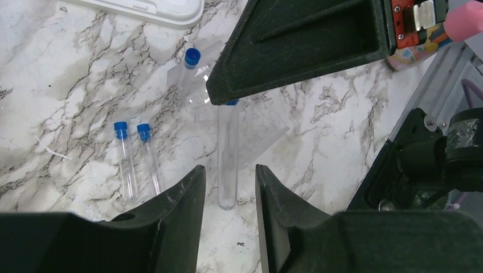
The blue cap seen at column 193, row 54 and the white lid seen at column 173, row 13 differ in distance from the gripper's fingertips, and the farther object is the white lid.
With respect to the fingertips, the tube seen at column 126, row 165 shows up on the left side of the frame.
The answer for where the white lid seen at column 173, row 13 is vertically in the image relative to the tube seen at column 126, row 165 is up.
